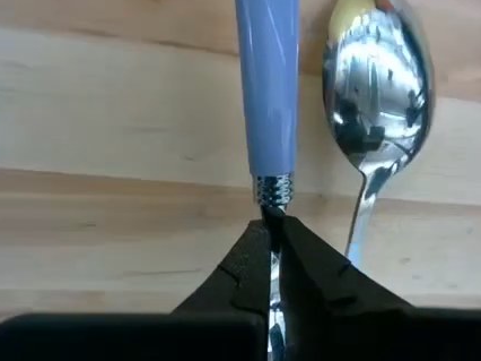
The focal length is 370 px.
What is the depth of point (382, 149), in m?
0.120
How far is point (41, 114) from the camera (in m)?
0.115
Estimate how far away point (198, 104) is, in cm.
12.2
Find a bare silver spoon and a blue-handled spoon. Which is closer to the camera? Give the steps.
Bare silver spoon: pixel (375, 76), depth ≈ 11.4 cm
Blue-handled spoon: pixel (267, 65), depth ≈ 8.4 cm
Comparison: 8.4 < 11.4
Closer: blue-handled spoon
